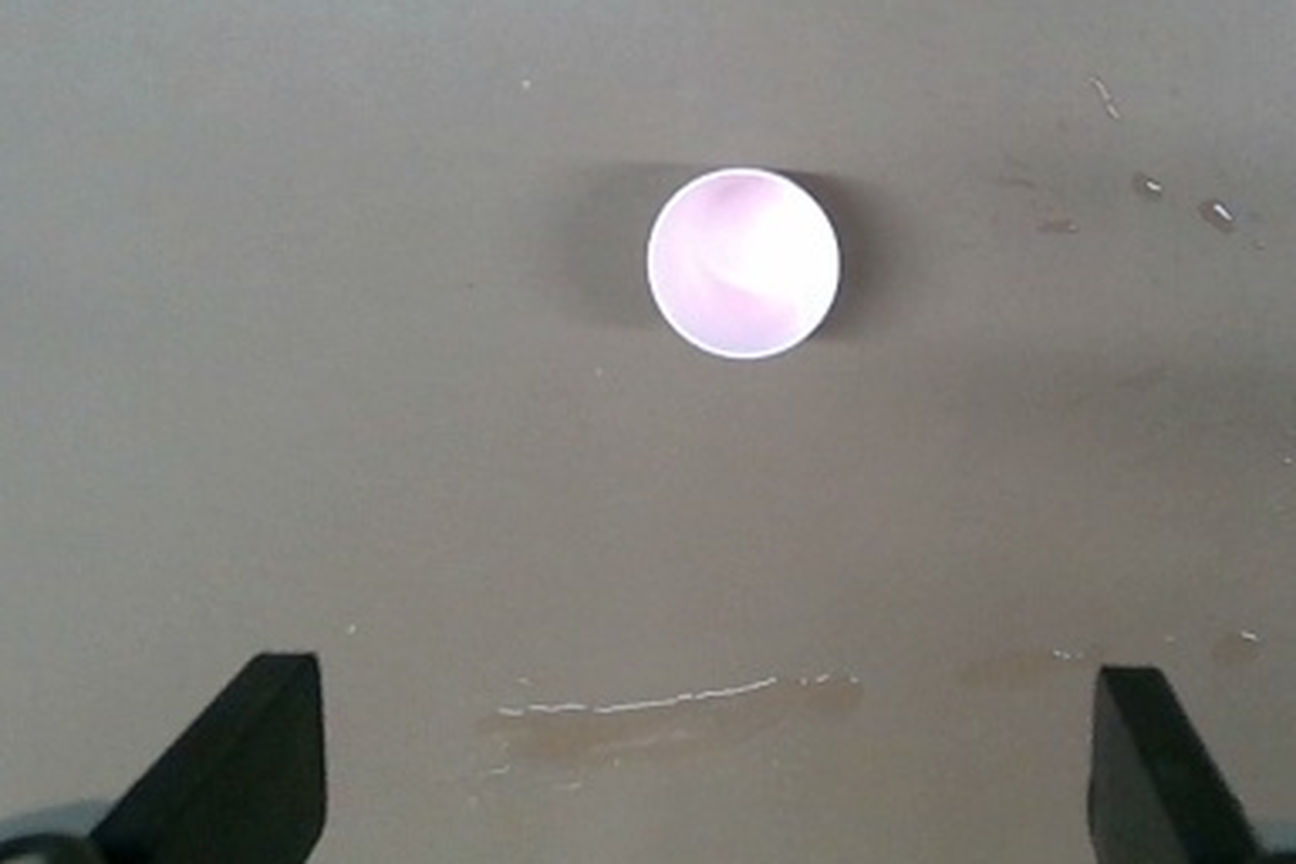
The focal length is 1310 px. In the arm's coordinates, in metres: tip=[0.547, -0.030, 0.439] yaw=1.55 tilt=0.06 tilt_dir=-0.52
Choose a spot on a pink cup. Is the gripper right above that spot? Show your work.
Pink cup: pixel (740, 248)
Spot straight below the gripper: (797, 256)
Error right in the image ≈ -0.025 m
Error up in the image ≈ 0.002 m
Image right, in the arm's axes = (cos(yaw), sin(yaw)) = (cos(1.55), sin(1.55)) = (0.021, 1.000)
Image up, in the arm's axes = (-sin(yaw), cos(yaw)) = (-1.000, 0.021)
Move = error right · image right + error up · image up = -0.025 · (0.021, 1.000) + 0.002 · (-1.000, 0.021) = (-0.003, -0.025) m
Target = tip + move = (0.547, -0.030) + (-0.003, -0.025) = (0.544, -0.055) m
Distance to move = √((-0.003)² + (-0.025)²) = 0.025 m
Lined up (within 0.02 m)? 0.025 ≥ 0.02, so no
